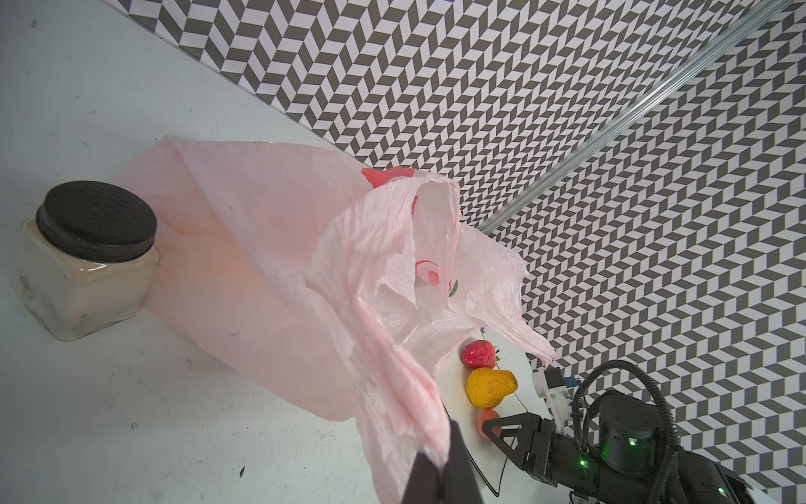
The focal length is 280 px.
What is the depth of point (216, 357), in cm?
25.3
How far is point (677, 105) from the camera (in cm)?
68.3
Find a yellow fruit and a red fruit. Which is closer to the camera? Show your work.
Yellow fruit: at (491, 384), depth ~ 47.1 cm
Red fruit: at (477, 354), depth ~ 52.4 cm
Comparison: 47.1 < 52.4
Closer: yellow fruit
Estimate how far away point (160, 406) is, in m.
0.212
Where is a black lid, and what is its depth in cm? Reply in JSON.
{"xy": [96, 221], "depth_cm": 15.1}
